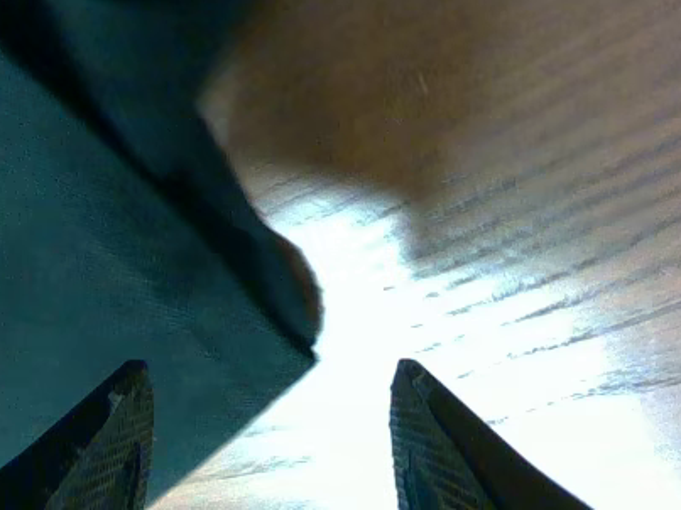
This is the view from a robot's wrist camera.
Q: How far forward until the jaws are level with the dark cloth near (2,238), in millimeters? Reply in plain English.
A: Ignoring sideways offset, the dark cloth near (2,238) is ahead of the fingertips along the gripper's pointing direction by 46 mm.
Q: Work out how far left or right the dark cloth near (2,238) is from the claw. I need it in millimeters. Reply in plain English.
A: With respect to the gripper tips, the lateral displacement of the dark cloth near (2,238) is 66 mm left.
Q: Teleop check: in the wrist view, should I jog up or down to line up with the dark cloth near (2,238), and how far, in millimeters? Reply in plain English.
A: From the hand camera's perspective, the dark cloth near (2,238) is offset from the gripper centerline by 8 mm up.
